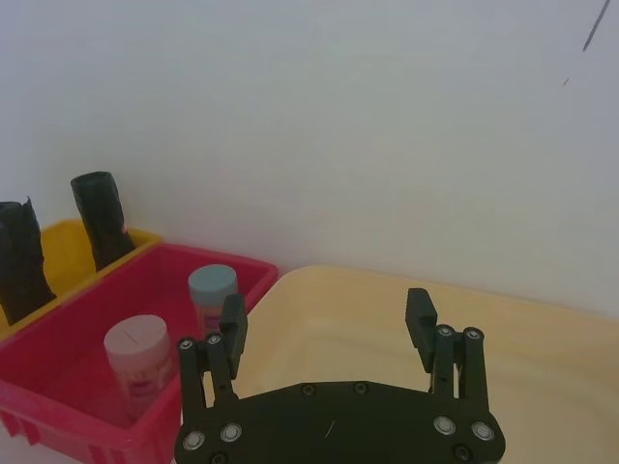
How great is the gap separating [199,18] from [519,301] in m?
0.42

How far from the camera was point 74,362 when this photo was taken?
15.46 inches

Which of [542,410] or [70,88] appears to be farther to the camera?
[70,88]

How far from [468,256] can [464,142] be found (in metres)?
0.12

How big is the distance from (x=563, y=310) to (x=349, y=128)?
0.858ft

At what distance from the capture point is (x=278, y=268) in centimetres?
44.2

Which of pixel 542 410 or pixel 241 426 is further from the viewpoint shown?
pixel 542 410

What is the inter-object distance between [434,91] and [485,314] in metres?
0.22

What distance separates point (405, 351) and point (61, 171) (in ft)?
1.71

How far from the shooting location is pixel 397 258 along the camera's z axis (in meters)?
0.41

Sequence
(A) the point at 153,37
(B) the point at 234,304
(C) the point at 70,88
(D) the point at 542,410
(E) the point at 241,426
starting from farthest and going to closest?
1. (C) the point at 70,88
2. (A) the point at 153,37
3. (D) the point at 542,410
4. (B) the point at 234,304
5. (E) the point at 241,426

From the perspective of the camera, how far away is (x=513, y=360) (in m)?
0.37

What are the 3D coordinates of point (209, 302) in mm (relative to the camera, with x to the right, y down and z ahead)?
(-102, 70, 380)

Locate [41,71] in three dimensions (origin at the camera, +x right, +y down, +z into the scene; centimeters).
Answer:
(-33.7, -20.1, 47.0)

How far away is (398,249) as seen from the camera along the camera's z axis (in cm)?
40.4

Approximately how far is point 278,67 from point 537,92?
225 millimetres

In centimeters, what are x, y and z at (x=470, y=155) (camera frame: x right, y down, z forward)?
(13.9, -6.8, 33.2)

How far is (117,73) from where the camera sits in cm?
43.6

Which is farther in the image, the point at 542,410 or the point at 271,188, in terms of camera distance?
the point at 271,188

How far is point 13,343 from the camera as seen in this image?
1.086 feet

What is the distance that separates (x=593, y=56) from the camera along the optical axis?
0.882ft

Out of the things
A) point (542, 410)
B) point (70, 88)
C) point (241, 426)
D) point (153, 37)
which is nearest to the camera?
point (241, 426)

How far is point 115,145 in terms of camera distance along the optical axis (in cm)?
48.4
